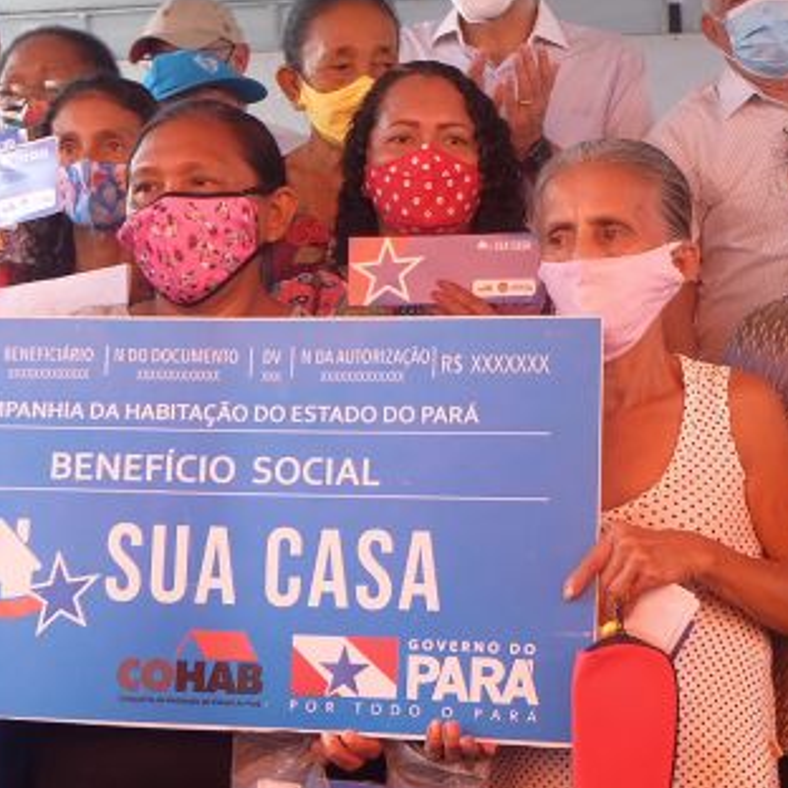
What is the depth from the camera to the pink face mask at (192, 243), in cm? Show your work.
Edges: (122, 240), (264, 241)
Real size across the view ≈ 16.2 cm
Apparent size = √((264 − 122)² + (241 − 240)²) = 142 px
Focal length ≈ 1630 px
Distance = focal length × real size ÷ apparent size = 1630 × 16.2 ÷ 142 = 186.0 cm
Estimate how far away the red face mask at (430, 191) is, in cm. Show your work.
Edges: (364, 188), (481, 188)
Real size across the view ≈ 15.1 cm
Apparent size = 481 − 364 = 117 px
Distance = focal length × real size ÷ apparent size = 1630 × 15.1 ÷ 117 = 210.4 cm
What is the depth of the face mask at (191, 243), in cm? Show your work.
Edges: (122, 240), (263, 240)
Real size across the view ≈ 16.2 cm
Apparent size = 263 − 122 = 141 px
Distance = focal length × real size ÷ apparent size = 1630 × 16.2 ÷ 141 = 187.3 cm
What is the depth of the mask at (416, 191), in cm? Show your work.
Edges: (364, 188), (481, 188)
Real size across the view ≈ 15.1 cm
Apparent size = 481 − 364 = 117 px
Distance = focal length × real size ÷ apparent size = 1630 × 15.1 ÷ 117 = 210.4 cm
